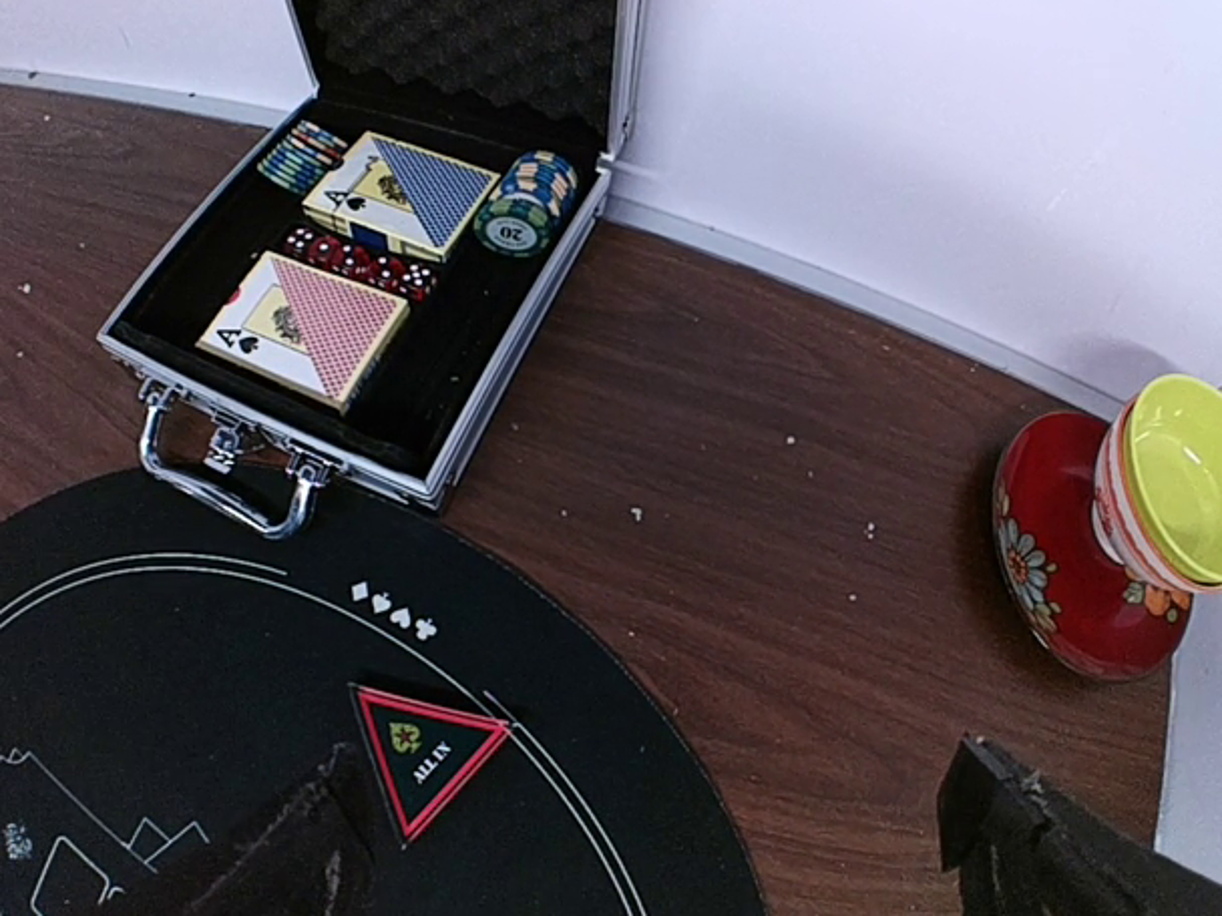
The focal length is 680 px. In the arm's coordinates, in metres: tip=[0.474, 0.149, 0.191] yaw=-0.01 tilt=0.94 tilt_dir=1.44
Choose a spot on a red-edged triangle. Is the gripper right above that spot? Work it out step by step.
Red-edged triangle: pixel (427, 754)
Where the gripper would land: (594, 790)
Gap right in the image ≈ -0.066 m
Gap up in the image ≈ 0.010 m
Image right, in the arm's axes = (cos(yaw), sin(yaw)) = (cos(-0.01), sin(-0.01)) = (1.000, -0.010)
Image up, in the arm's axes = (-sin(yaw), cos(yaw)) = (0.010, 1.000)
Move = gap right × image right + gap up × image up = -0.066 × (1.000, -0.010) + 0.010 × (0.010, 1.000) = (-0.066, 0.011) m
Goal = tip + move = (0.474, 0.149) + (-0.066, 0.011) = (0.408, 0.160) m
Length of the move = √((-0.066)² + 0.011²) = 0.067 m
Lined up (within 0.02 m)? 0.067 ≥ 0.02, so no
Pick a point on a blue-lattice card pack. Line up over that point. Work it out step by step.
Blue-lattice card pack: pixel (402, 191)
Where the gripper would land: (594, 790)
Gap right in the image ≈ -0.114 m
Gap up in the image ≈ 0.278 m
Image right, in the arm's axes = (cos(yaw), sin(yaw)) = (cos(-0.01), sin(-0.01)) = (1.000, -0.010)
Image up, in the arm's axes = (-sin(yaw), cos(yaw)) = (0.010, 1.000)
Move = gap right × image right + gap up × image up = -0.114 × (1.000, -0.010) + 0.278 × (0.010, 1.000) = (-0.111, 0.279) m
Goal = tip + move = (0.474, 0.149) + (-0.111, 0.279) = (0.363, 0.428) m
Length of the move = √((-0.111)² + 0.279²) = 0.300 m
Lined up already (within 0.02 m)? 0.300 ≥ 0.02, so no
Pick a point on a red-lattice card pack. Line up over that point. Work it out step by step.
Red-lattice card pack: pixel (302, 328)
Where the gripper would land: (594, 790)
Gap right in the image ≈ -0.145 m
Gap up in the image ≈ 0.189 m
Image right, in the arm's axes = (cos(yaw), sin(yaw)) = (cos(-0.01), sin(-0.01)) = (1.000, -0.010)
Image up, in the arm's axes = (-sin(yaw), cos(yaw)) = (0.010, 1.000)
Move = gap right × image right + gap up × image up = -0.145 × (1.000, -0.010) + 0.189 × (0.010, 1.000) = (-0.143, 0.190) m
Goal = tip + move = (0.474, 0.149) + (-0.143, 0.190) = (0.331, 0.339) m
Length of the move = √((-0.143)² + 0.190²) = 0.238 m
Lined up already (within 0.02 m)? 0.238 ≥ 0.02, so no
